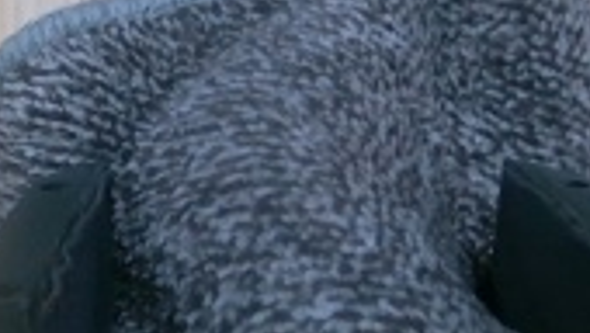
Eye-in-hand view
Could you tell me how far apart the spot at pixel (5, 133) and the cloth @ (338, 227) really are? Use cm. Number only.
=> 5.0
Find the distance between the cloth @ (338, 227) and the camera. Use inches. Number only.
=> 3.3
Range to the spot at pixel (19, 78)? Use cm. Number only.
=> 10.4
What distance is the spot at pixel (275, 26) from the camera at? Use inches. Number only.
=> 4.3
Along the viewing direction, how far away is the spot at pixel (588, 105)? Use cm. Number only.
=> 11.3
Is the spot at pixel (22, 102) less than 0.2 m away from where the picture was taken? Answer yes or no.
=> yes
